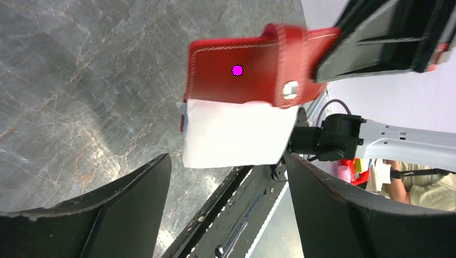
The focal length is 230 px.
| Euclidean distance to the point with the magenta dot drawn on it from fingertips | 5.5 centimeters |
